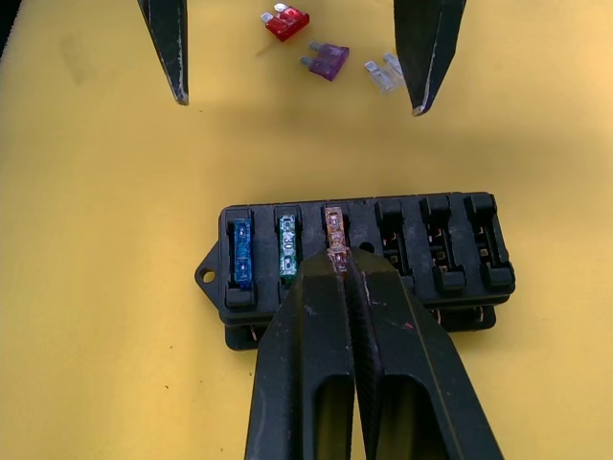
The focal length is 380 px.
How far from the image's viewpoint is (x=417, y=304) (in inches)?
2.80

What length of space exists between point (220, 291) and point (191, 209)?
0.048 m

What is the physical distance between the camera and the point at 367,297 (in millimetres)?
72

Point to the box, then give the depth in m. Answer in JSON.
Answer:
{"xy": [361, 222], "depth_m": 0.119}

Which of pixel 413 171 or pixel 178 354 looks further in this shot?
pixel 413 171

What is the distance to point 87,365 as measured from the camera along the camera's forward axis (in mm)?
126

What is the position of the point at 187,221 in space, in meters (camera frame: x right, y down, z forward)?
(-0.045, -0.003, 0.145)

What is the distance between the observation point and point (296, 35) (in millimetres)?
180

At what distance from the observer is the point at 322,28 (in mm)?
182

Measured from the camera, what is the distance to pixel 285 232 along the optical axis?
0.384 ft

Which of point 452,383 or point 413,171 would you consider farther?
point 413,171

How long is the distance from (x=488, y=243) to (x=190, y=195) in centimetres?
11.0

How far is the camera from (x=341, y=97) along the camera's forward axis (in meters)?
0.169

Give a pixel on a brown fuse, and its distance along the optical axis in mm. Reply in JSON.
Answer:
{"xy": [333, 227], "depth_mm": 118}

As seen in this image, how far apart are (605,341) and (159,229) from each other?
0.560 ft

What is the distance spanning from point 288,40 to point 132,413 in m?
0.169

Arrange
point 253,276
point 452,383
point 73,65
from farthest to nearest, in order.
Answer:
point 73,65 → point 253,276 → point 452,383

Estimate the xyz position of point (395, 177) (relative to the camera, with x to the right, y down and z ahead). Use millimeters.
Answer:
(38, -21, 156)

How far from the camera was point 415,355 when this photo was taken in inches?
2.42
